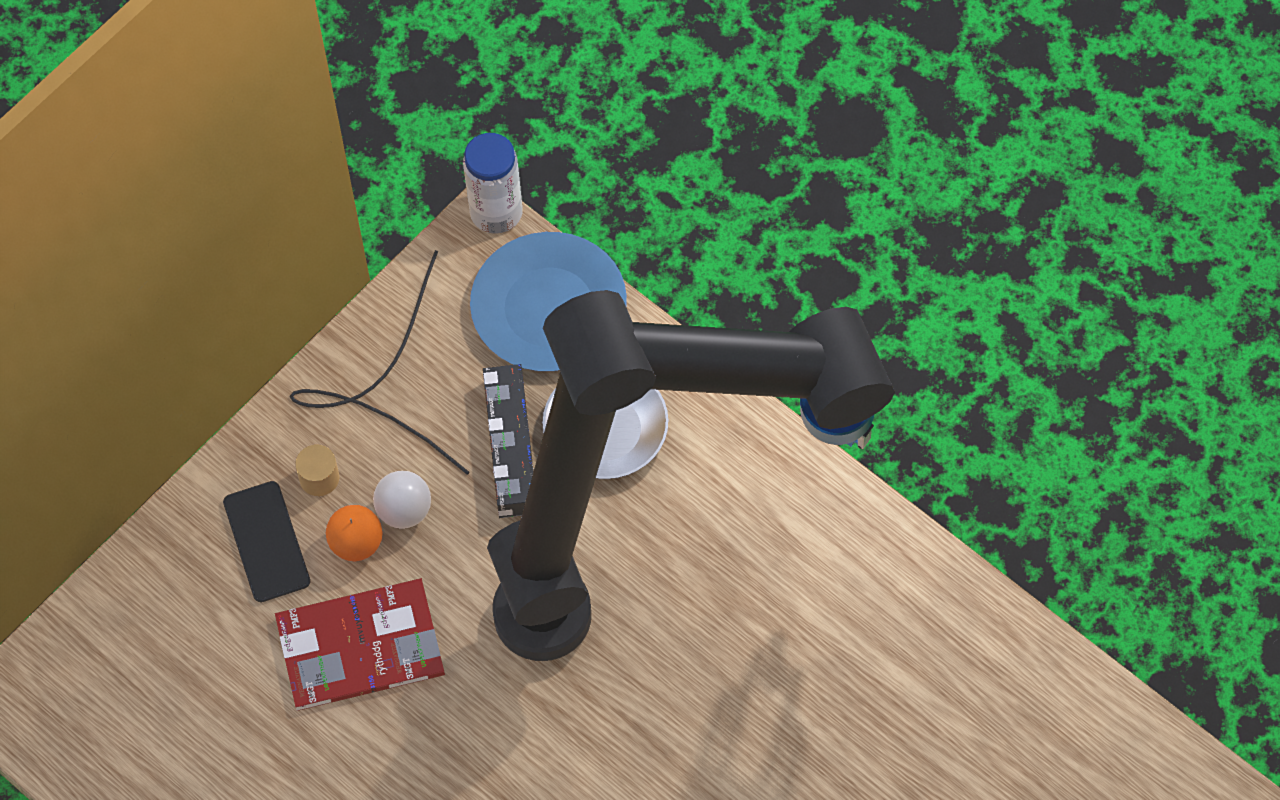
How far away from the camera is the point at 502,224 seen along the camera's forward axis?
4.291 meters

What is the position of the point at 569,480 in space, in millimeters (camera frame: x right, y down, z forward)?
(-75, 86, 3707)

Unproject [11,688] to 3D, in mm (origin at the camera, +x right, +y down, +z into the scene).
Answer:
(-734, 337, 4069)

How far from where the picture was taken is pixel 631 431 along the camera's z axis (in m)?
4.191

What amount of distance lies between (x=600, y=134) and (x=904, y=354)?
0.570m

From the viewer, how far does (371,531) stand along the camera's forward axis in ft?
13.413

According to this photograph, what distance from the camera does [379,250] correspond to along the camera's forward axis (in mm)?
5073

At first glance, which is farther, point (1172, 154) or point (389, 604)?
point (1172, 154)

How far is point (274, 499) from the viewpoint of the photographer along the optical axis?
4157 mm

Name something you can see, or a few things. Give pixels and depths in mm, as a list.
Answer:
- cylinder (317, 470): 4133 mm
- jar (492, 183): 4199 mm

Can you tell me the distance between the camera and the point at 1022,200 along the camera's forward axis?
508.6 centimetres

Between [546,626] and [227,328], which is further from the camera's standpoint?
[227,328]

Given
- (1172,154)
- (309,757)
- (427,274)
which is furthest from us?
(1172,154)

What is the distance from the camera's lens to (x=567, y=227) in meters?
5.083

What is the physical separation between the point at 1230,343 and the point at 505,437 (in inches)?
51.40

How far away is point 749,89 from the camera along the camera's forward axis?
5176mm

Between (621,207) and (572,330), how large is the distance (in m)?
1.603

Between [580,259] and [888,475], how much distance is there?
79.8cm
